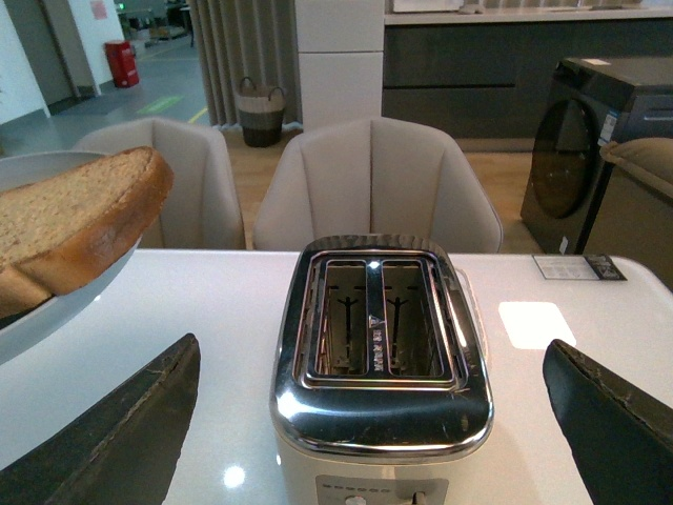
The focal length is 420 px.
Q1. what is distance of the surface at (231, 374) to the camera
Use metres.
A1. ~0.540 m.

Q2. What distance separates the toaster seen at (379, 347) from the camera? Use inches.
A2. ~12.3 in.

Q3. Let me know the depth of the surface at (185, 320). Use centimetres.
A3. ~63.0 cm.

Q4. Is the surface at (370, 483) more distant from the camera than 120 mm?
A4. Yes.

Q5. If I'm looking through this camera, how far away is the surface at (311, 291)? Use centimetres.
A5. ~37.8 cm.

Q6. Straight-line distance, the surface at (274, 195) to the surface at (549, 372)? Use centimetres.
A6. ~79.4 cm.

